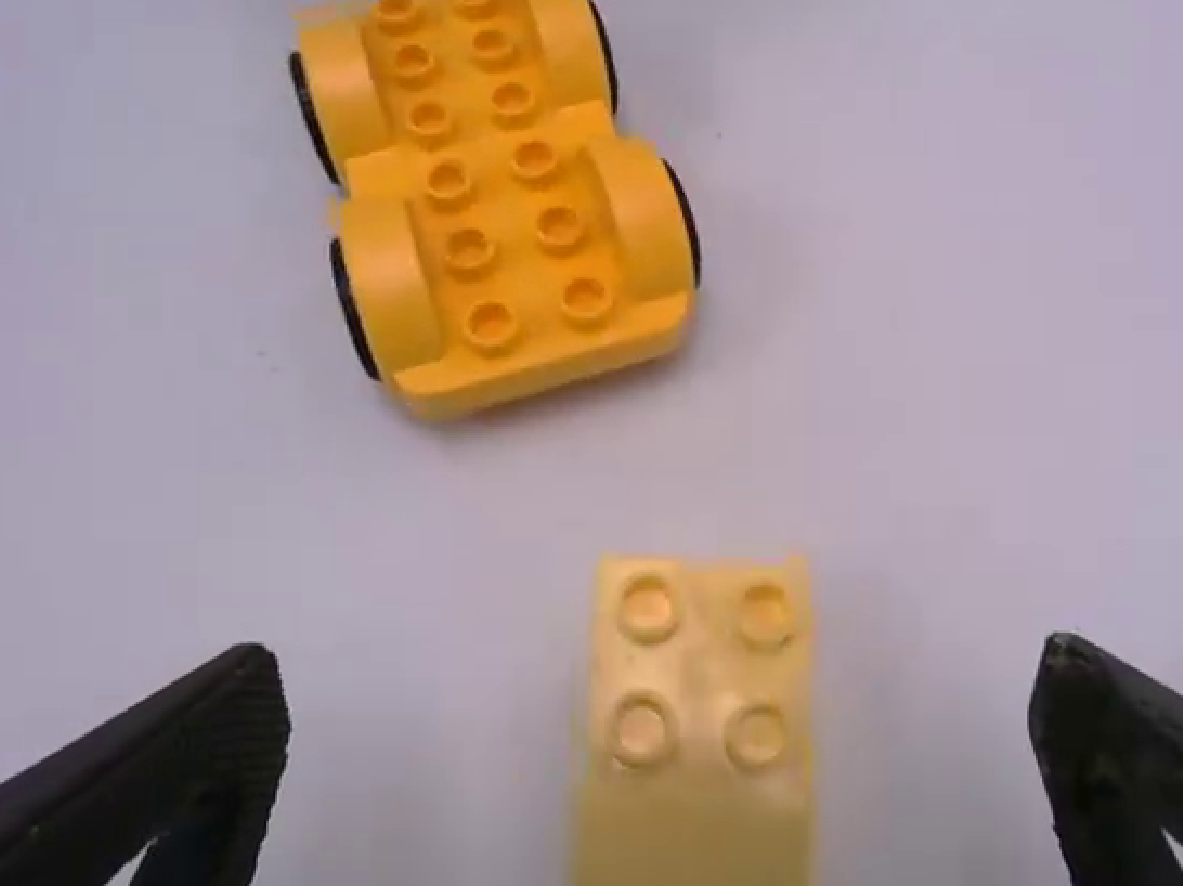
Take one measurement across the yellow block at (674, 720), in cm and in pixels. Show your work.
Actual size ≈ 2.9 cm
Opposite edges: (590, 720), (811, 720)
Size in the image = 811 - 590 = 221 px
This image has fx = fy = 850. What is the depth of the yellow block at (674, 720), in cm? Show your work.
Distance = focal length * actual size / size in the image = 850 * 2.9 / 221 = 11.2 cm
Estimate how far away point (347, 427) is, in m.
0.156
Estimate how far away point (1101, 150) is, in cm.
19.5
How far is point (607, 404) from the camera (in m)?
0.159
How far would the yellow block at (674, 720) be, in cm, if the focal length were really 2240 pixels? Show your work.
Distance = focal length * actual size / size in the image = 2240 * 2.9 / 221 = 29.4 cm
